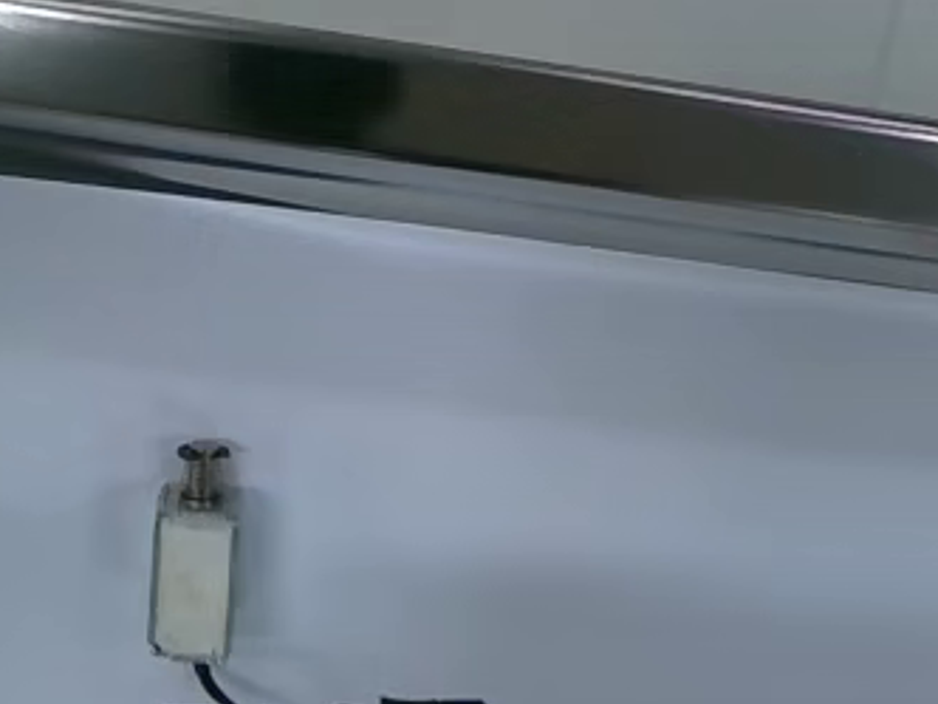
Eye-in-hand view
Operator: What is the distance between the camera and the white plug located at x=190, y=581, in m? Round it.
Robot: 0.14 m
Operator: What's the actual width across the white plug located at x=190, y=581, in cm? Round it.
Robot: 1 cm
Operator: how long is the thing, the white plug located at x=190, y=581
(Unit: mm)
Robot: 28 mm
